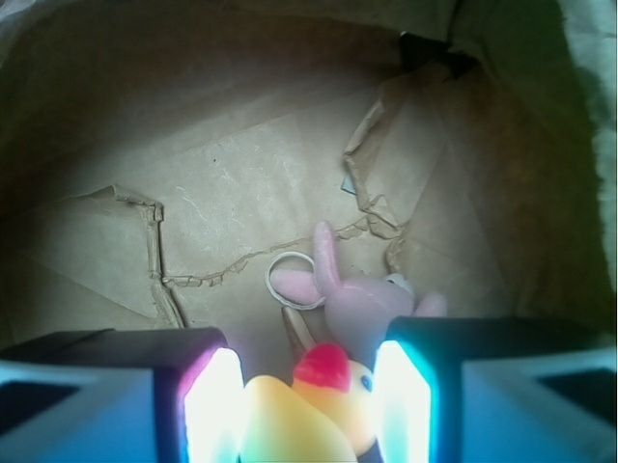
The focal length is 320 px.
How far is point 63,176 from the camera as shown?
0.149 metres

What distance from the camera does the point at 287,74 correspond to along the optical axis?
6.09 inches

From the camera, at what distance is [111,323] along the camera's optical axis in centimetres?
14.9

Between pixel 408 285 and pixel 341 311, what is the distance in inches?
1.70

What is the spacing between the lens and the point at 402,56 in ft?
0.502

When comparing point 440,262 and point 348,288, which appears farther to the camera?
point 440,262

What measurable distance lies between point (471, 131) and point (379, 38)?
6.3 cm

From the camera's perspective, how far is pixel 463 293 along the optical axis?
0.157 meters

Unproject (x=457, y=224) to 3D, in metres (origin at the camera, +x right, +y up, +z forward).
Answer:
(0.082, 0.006, 0.158)

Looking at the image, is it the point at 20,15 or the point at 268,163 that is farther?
the point at 268,163

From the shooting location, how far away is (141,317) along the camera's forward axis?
150mm

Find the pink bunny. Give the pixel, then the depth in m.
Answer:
(361,298), 0.130 m

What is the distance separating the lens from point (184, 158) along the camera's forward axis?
155 millimetres

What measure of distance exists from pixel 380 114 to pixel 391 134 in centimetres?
1.1

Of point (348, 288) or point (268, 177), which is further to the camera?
point (268, 177)

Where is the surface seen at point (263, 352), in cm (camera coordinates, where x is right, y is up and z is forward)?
(-1.5, -5.6, 15.2)

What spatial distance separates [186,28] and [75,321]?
0.469ft

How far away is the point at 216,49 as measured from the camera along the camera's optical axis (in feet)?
0.452
